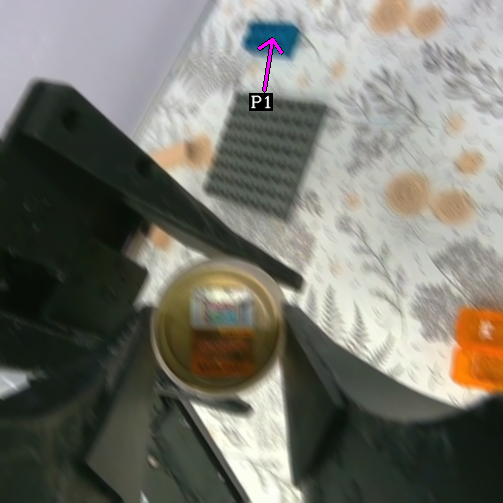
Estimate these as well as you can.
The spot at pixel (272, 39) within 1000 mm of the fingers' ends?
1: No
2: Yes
2
